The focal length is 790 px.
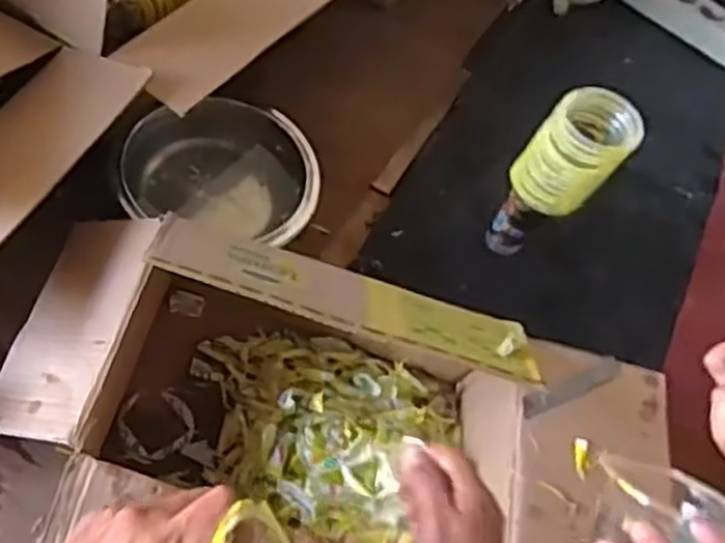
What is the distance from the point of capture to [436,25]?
1.161 metres

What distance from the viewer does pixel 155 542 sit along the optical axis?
0.382m

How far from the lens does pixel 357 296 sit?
708 mm

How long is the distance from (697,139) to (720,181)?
7.4cm

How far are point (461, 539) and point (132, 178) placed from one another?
52.6cm

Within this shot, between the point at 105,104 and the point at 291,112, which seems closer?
the point at 105,104

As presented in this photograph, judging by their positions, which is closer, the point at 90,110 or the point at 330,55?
the point at 90,110

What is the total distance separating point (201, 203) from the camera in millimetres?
916

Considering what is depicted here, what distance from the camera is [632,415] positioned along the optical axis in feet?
2.462

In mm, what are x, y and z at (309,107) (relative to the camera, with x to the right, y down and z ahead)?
(-71, -213, 1023)

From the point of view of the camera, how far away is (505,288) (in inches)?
37.17

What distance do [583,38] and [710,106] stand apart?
0.182 metres

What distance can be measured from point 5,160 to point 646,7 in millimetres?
947

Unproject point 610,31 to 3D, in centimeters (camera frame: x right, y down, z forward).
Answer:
(33.6, -34.5, 122.4)

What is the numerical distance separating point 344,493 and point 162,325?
243 mm

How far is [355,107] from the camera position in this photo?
41.19 inches

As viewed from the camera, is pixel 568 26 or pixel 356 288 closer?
pixel 356 288

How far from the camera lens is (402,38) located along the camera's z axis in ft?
3.709

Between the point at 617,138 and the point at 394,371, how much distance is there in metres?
0.303

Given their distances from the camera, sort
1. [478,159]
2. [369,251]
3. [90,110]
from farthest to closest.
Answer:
[478,159] → [369,251] → [90,110]

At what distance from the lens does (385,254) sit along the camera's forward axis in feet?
3.069

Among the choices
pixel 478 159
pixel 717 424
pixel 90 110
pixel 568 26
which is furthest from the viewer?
pixel 568 26

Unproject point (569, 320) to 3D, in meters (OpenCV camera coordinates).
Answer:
(0.210, 0.050, 0.937)
